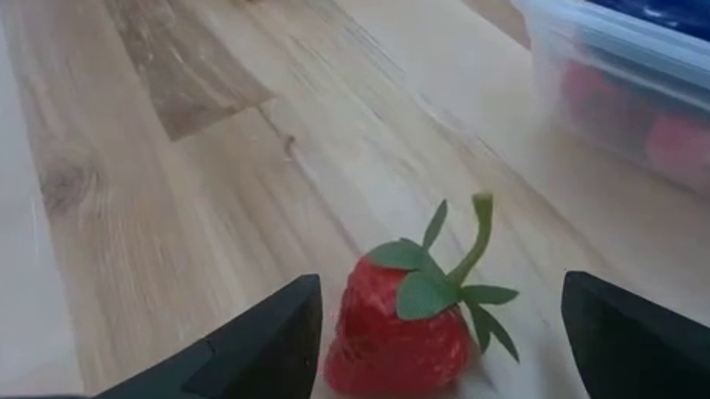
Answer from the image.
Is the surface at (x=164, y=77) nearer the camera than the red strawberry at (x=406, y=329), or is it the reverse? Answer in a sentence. Looking at the surface at (x=164, y=77) and the red strawberry at (x=406, y=329), what sits nearer the lens is the red strawberry at (x=406, y=329).
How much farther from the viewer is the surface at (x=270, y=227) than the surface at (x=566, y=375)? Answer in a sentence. Compared with the surface at (x=566, y=375), the surface at (x=270, y=227) is farther from the lens by 0.039 m.
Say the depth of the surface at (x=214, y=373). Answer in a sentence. The distance between the lens and the surface at (x=214, y=373) is 0.065 m.
